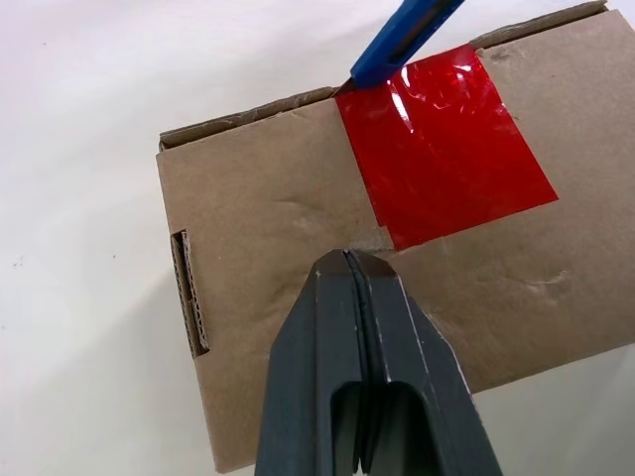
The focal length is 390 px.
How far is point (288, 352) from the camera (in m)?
0.063
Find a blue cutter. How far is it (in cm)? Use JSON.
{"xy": [418, 19], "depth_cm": 9.5}
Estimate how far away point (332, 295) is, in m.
0.069
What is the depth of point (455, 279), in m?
0.101
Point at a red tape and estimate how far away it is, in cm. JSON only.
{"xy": [448, 166], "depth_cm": 11.1}
